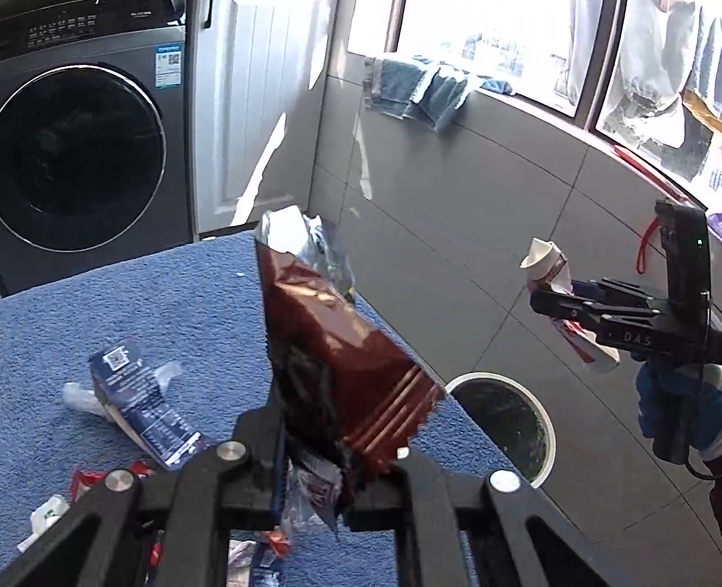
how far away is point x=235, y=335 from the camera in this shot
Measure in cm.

33.8 cm

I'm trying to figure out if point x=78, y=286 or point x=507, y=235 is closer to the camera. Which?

Point x=78, y=286

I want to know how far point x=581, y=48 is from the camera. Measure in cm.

53.5 cm

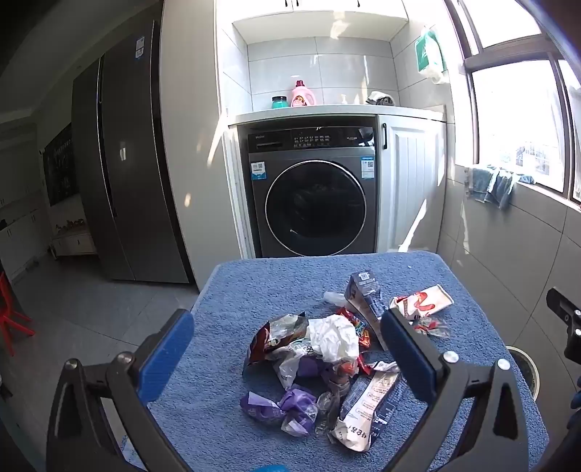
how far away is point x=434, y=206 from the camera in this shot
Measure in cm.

100.8 cm

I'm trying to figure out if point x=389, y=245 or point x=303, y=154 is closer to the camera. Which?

Point x=303, y=154

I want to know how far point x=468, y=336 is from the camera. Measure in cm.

26.0 cm

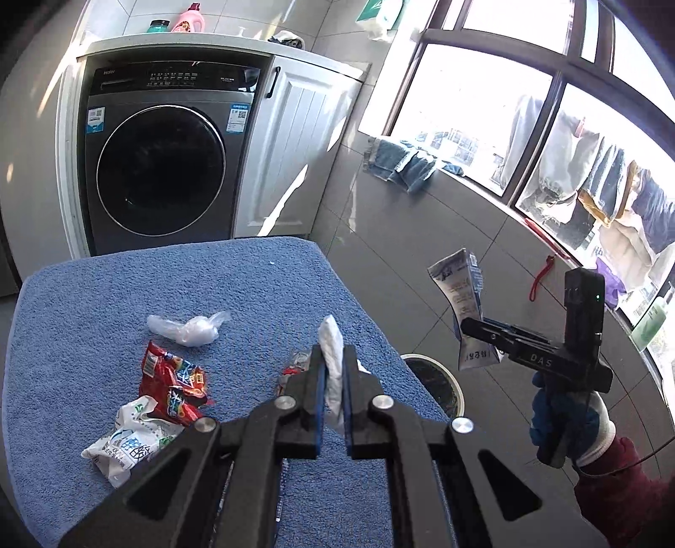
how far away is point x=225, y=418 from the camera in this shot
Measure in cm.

22.4 cm

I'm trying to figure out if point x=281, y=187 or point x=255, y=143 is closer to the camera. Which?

Point x=255, y=143

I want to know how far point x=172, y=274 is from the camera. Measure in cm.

34.2 cm

